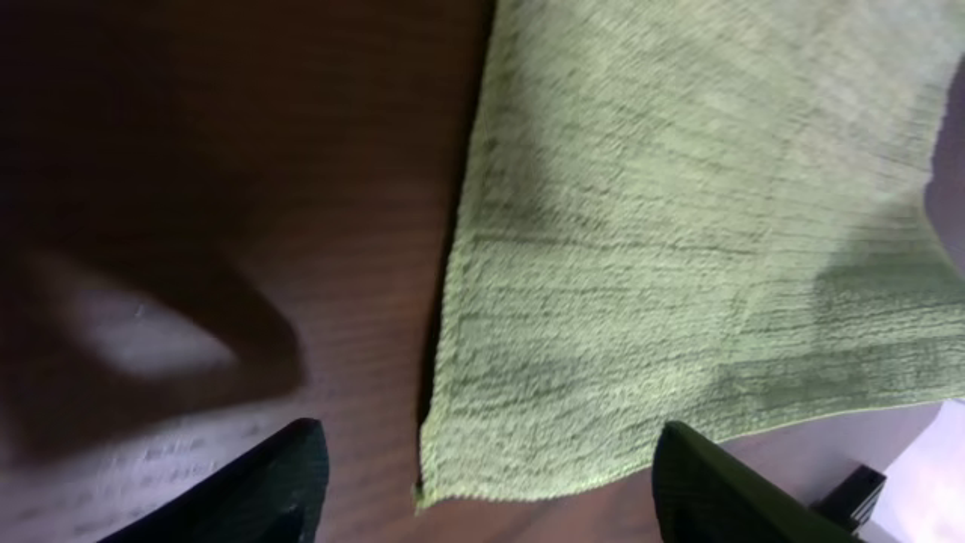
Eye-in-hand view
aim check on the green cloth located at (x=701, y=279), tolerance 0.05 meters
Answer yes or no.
No.
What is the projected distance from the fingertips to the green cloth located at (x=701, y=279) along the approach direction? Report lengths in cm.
9.6 centimeters.
